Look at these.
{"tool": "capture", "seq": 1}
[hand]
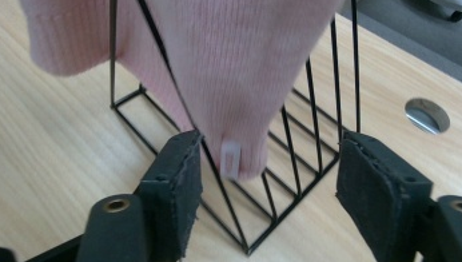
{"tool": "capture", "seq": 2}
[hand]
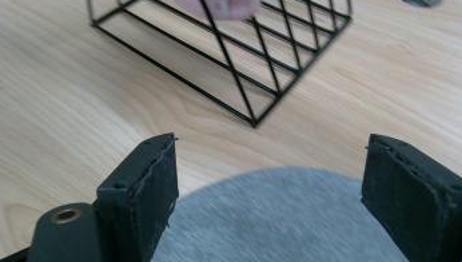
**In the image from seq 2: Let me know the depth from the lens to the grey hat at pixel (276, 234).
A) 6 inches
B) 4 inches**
A

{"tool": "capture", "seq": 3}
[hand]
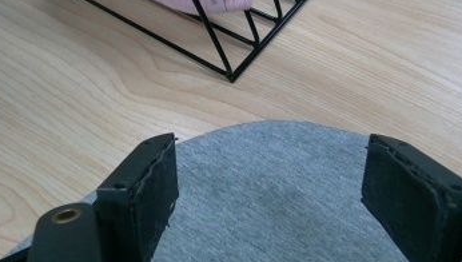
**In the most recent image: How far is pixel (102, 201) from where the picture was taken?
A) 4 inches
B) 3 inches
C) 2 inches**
B

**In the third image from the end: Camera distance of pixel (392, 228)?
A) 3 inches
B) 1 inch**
A

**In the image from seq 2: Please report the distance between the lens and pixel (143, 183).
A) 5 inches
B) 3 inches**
B

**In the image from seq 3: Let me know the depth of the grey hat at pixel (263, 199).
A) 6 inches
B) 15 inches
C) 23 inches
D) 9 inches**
A

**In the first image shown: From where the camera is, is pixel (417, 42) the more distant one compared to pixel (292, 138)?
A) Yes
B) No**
A

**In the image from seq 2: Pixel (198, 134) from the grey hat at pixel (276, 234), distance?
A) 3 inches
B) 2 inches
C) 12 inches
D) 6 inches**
A

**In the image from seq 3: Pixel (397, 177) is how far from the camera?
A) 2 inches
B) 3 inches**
B

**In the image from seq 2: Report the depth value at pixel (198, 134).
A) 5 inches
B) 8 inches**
B

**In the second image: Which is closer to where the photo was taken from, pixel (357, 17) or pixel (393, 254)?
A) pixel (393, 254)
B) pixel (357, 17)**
A

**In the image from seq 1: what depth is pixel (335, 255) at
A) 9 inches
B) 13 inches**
A

